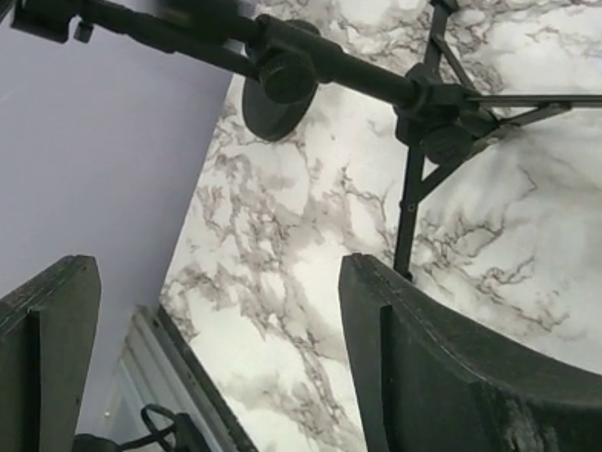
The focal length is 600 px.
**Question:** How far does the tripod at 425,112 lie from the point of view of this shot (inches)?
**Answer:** Looks like 11.1 in.

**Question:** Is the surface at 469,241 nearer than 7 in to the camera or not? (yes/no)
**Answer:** no

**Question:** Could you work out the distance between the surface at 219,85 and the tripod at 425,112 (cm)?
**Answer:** 43.5 cm or so.

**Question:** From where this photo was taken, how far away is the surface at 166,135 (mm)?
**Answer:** Its depth is about 665 mm.

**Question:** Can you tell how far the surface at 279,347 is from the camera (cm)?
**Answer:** That's 46.3 cm.

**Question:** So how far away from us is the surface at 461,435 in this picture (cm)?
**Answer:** 7.4 cm.

